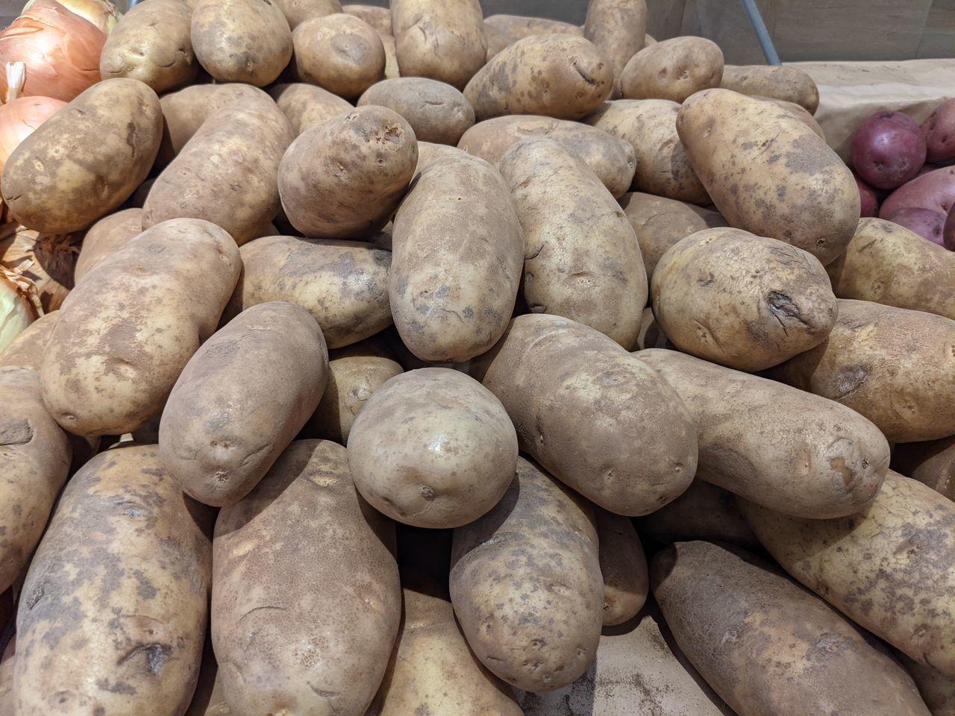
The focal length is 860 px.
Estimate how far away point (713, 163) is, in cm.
53.0
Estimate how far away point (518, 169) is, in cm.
50.7
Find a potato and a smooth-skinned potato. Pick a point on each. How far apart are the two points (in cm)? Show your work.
Potato: at (783, 457), depth: about 38.9 cm
Smooth-skinned potato: at (530, 583), depth: about 36.0 cm
Difference across the image: about 12.6 cm
Depth difference = 38.9 - 36.0 = 2.9 cm
Distance = sqrt(difference across the image^2 + depth difference^2) = sqrt(12.6^2 + 2.9^2) = 12.9 cm
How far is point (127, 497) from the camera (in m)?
0.388
